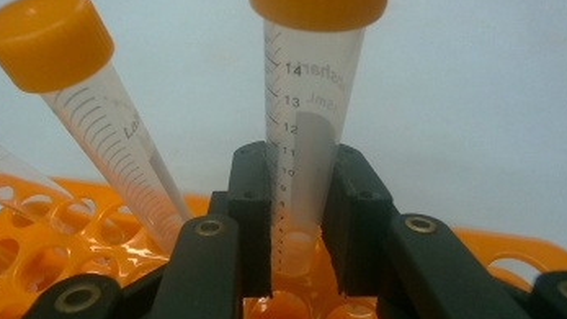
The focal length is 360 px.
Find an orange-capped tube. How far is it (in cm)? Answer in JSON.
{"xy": [319, 12], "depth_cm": 5.1}
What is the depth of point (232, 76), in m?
0.256
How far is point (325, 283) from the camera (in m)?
0.100
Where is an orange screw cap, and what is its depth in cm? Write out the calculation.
Location: (44, 33)
Edge pixels: (2, 66), (96, 13)
Apparent size = sqrt((96 - 2)**2 + (66 - 13)**2) = 108 px
Real size ~ 2.0 cm
Depth = focal length * real size / apparent size = 360 * 2.0 / 108 = 6.7 cm
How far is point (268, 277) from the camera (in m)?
0.082
